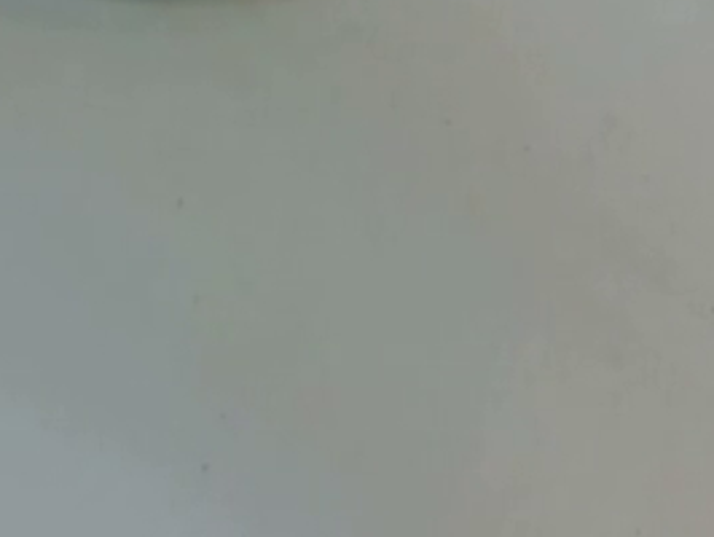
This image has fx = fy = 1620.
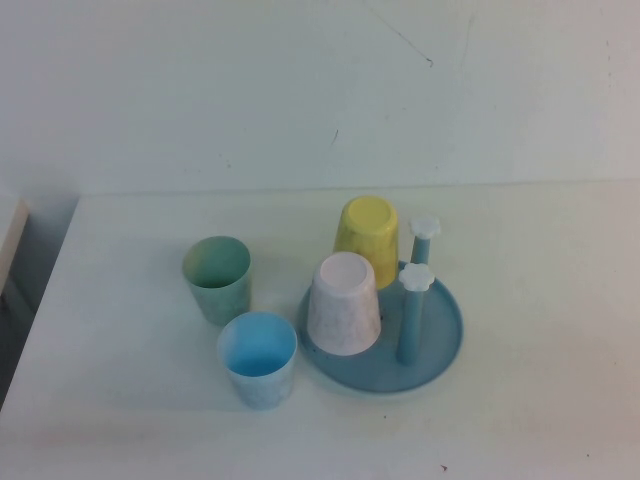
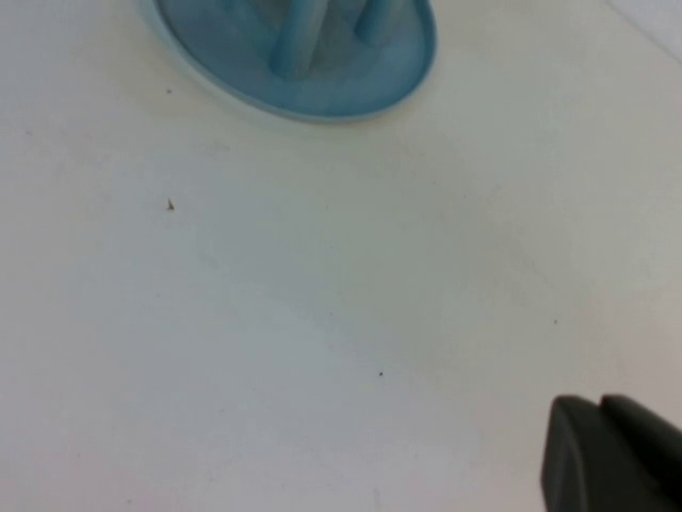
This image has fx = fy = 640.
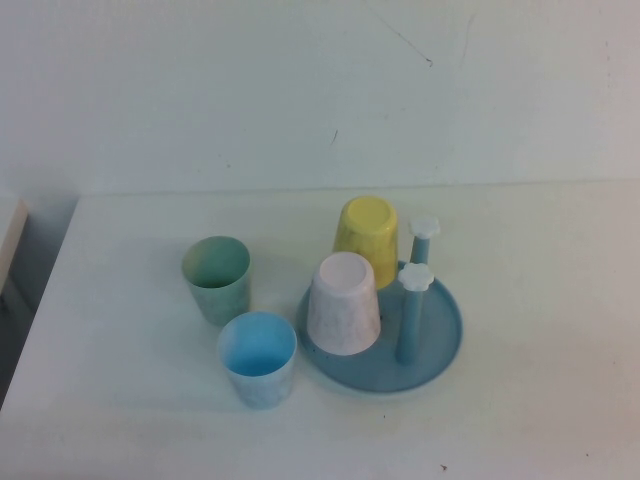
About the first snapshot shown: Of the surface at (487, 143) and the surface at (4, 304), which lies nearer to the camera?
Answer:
The surface at (4, 304)
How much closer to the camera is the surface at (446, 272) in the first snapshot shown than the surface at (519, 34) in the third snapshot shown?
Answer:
96 mm
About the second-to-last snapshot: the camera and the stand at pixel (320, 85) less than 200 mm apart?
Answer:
Nope
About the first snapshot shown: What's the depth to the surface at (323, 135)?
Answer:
393 mm
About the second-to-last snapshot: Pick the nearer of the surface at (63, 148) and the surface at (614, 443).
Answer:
The surface at (614, 443)
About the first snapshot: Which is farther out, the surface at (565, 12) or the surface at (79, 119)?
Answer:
The surface at (565, 12)
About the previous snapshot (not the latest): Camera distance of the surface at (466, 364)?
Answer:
354 mm
